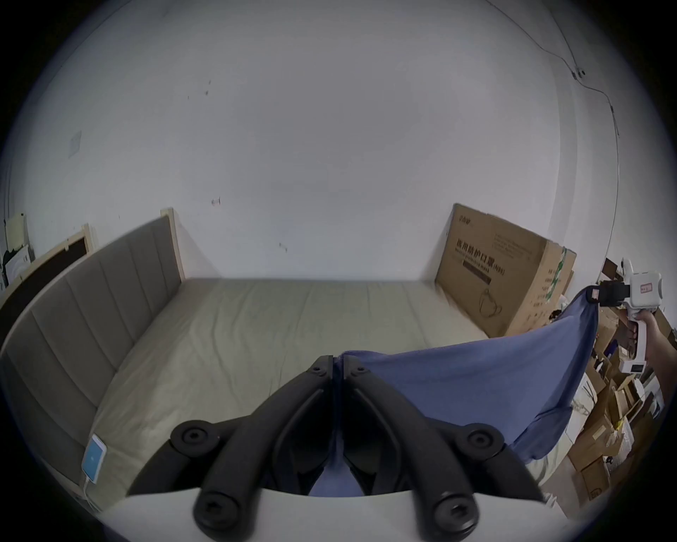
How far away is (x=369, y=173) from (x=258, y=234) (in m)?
0.592

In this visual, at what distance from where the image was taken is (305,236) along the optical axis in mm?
945

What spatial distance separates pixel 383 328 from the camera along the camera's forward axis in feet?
2.432

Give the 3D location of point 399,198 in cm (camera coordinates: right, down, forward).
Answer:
(30.3, -36.5, 92.9)

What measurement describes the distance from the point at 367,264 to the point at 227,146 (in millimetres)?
906

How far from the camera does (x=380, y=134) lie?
76.9cm

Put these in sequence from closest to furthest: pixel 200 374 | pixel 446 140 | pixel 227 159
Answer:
pixel 200 374
pixel 227 159
pixel 446 140

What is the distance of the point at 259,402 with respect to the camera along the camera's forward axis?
417mm

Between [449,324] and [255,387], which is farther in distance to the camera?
[449,324]

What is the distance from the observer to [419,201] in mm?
950

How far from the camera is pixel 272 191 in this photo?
32.30 inches

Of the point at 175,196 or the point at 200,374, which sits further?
the point at 175,196

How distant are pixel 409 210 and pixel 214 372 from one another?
3.523 feet

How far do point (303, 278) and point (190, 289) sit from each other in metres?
0.597

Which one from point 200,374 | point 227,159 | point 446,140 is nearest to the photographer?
point 200,374

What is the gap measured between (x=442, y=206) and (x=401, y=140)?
426 mm

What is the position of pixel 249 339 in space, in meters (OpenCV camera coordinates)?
(-0.302, 0.228, 0.611)

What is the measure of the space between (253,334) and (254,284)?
0.352 m

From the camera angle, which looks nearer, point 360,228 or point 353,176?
point 353,176

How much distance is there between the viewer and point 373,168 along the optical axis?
0.843m

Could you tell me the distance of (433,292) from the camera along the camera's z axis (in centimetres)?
104.1

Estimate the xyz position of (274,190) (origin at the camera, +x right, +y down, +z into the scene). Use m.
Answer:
(-0.288, -0.363, 0.820)

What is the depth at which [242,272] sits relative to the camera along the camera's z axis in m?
0.969
